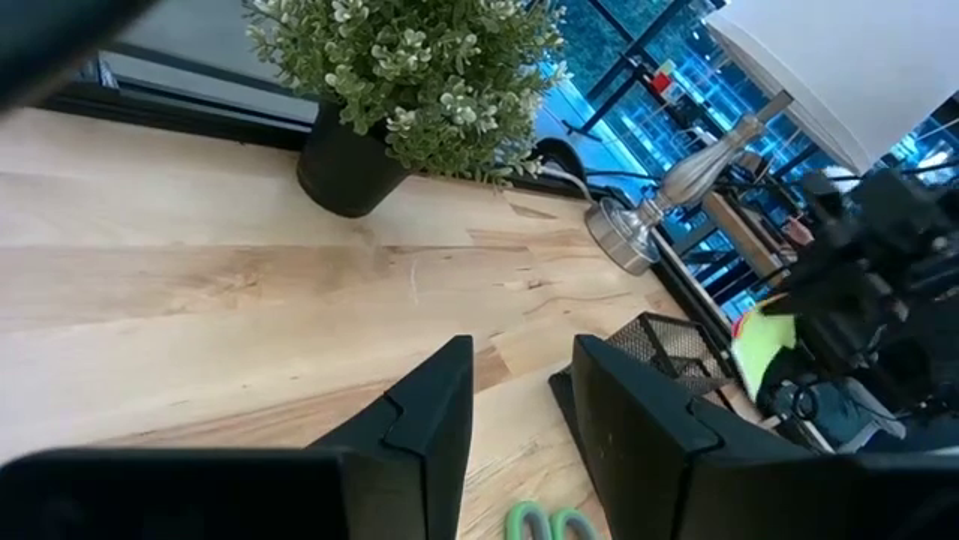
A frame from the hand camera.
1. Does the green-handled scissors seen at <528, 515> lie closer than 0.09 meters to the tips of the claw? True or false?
False.
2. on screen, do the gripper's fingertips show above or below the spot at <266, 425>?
Above.
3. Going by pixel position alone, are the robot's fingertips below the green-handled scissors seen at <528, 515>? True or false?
False.
